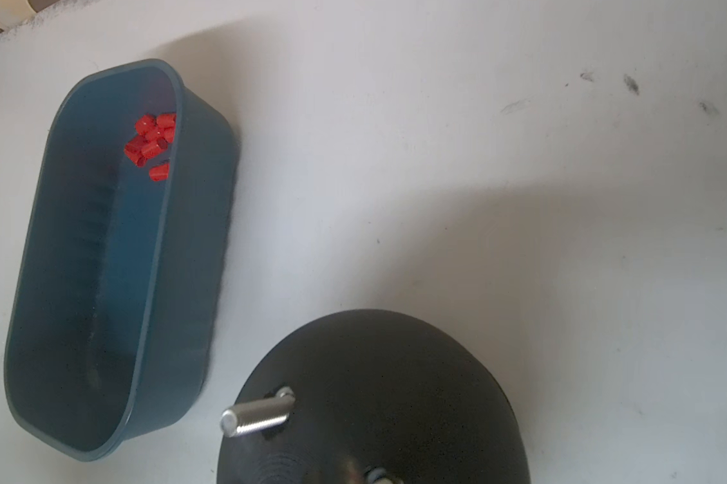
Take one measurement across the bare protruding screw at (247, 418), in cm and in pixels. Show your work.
Actual span ≈ 2.5 cm
Edge pixels: (220, 428), (295, 401)
Span in pixels = sqrt((295 - 220)^2 + (428 - 401)^2) = 80 px
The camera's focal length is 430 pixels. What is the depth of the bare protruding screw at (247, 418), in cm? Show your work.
Distance from the camera = focal length * actual span / span in pixels = 430 * 2.5 / 80 = 13.4 cm
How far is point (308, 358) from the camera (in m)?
0.15
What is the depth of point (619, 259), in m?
0.20
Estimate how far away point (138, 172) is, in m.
0.39
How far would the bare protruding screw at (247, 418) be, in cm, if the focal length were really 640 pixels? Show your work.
Distance from the camera = focal length * actual span / span in pixels = 640 * 2.5 / 80 = 20.0 cm
